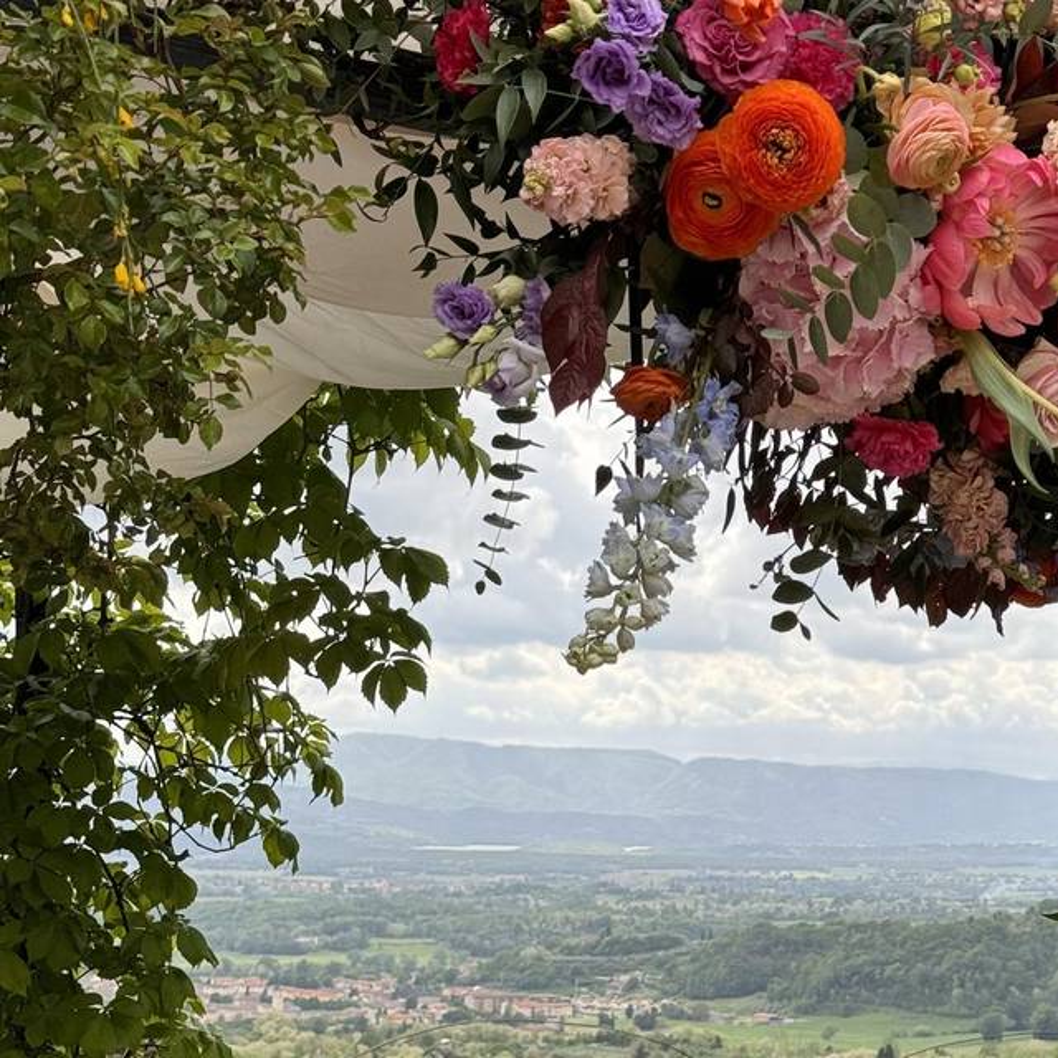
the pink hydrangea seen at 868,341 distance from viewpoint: 1.8 meters
